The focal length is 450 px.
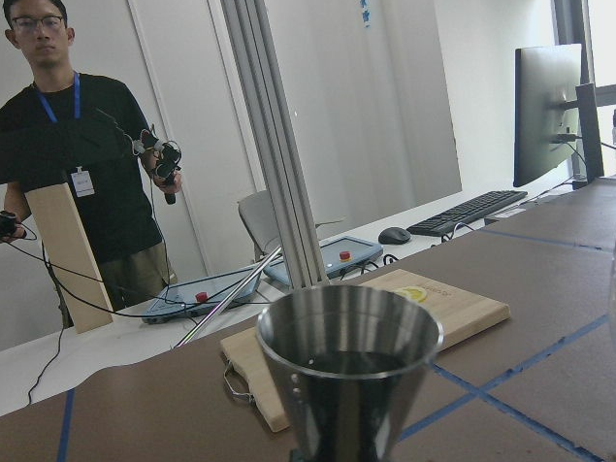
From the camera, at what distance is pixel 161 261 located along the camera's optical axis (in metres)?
1.681

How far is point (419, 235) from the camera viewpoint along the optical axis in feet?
4.434

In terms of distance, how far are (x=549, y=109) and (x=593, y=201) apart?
0.303 m

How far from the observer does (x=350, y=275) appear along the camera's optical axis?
3.710 feet

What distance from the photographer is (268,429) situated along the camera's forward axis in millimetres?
468

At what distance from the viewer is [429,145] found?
2.566 m

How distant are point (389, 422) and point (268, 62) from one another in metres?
0.634

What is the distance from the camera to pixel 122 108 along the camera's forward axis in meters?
1.636

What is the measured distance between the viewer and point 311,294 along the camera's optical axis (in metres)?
0.211

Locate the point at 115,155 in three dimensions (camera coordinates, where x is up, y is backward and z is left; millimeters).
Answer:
(198, -1190, 506)

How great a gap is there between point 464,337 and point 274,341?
1.349 feet

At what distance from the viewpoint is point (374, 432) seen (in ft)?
0.538

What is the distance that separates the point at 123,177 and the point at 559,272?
139.7 centimetres

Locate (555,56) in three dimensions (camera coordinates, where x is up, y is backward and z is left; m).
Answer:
(0.437, -1.128, -0.620)

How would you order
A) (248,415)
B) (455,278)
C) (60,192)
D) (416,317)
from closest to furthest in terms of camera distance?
(416,317)
(248,415)
(455,278)
(60,192)

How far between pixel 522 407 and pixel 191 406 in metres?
0.366

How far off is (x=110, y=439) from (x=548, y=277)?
621mm

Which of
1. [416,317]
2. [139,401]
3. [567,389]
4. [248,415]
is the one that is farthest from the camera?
[139,401]

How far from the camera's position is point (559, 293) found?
0.604 metres

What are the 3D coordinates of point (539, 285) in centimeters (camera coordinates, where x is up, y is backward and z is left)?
(-7.8, -63.9, -32.9)

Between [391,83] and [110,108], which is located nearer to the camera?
[110,108]

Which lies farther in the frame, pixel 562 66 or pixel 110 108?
pixel 110 108

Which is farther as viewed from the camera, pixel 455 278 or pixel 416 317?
pixel 455 278
